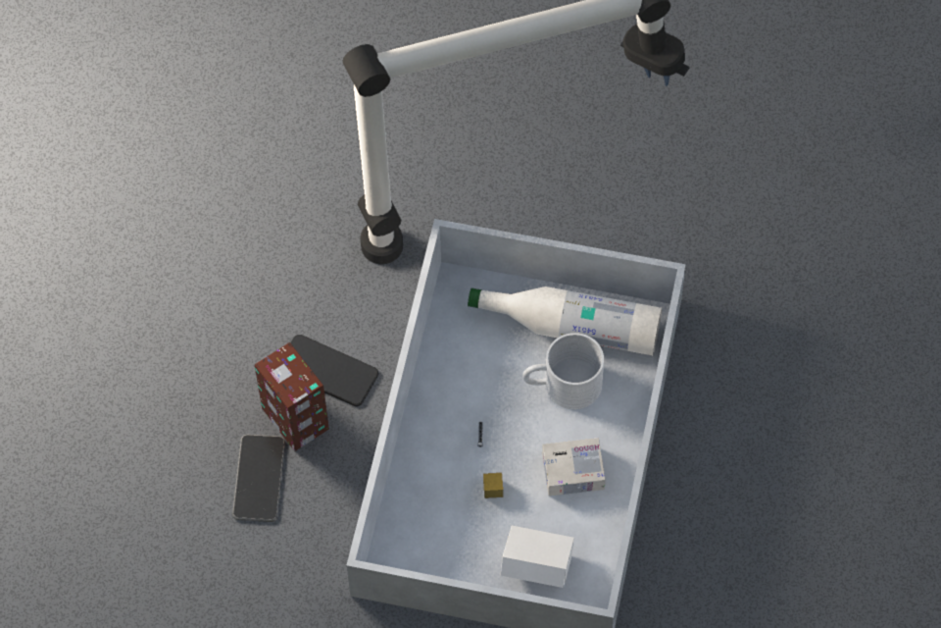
The estimated distance from the mug located at <571, 371> to the phone located at <337, 370> is 0.37 meters.
The estimated distance from point <597, 478> to the box located at <573, 466> is 0.04 meters.
The estimated distance from point <139, 83> to point <649, 302> is 0.93 meters.
The estimated distance from point <453, 331> to point <843, 393> is 0.62 meters.
The estimated distance from point <853, 158> to point <108, 501> is 1.33 meters.
Looking through the camera, the phone located at <337, 370> is about 4.40 meters away.
